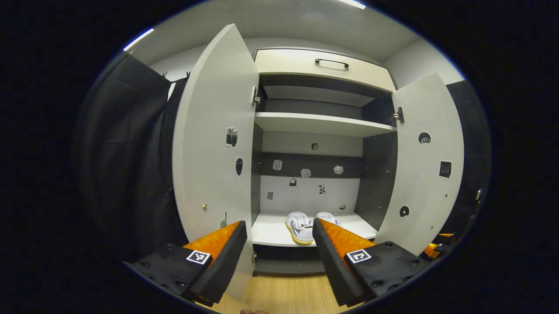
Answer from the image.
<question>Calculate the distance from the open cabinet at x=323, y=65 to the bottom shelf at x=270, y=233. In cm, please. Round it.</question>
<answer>67 cm or so.</answer>
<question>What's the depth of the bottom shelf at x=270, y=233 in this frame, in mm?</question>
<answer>Close to 432 mm.</answer>
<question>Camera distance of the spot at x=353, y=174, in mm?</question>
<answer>About 599 mm.</answer>
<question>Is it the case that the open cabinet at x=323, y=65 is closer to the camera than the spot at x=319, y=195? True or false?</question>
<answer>true</answer>
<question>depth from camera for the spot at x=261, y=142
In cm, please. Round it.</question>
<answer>It's roughly 58 cm from the lens.</answer>
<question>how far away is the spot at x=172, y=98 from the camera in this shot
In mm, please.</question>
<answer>Looks like 720 mm.</answer>
